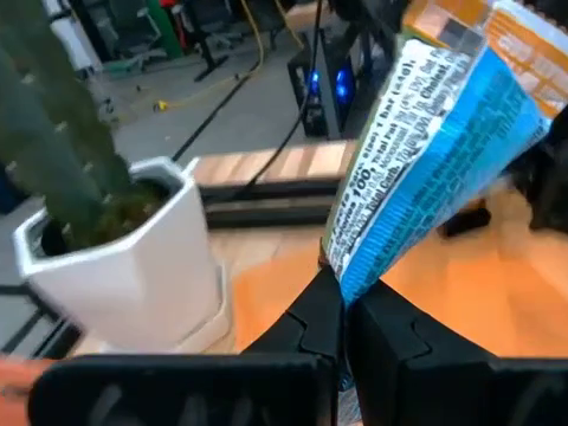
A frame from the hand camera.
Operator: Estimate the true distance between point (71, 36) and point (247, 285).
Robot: Around 490.5 centimeters.
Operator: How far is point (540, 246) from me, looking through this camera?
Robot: 31.3 centimeters.
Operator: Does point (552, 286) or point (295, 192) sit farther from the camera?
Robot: It would be point (295, 192).
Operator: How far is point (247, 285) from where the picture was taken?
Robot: About 31.8 centimeters from the camera.
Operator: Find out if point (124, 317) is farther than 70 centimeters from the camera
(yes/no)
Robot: No.
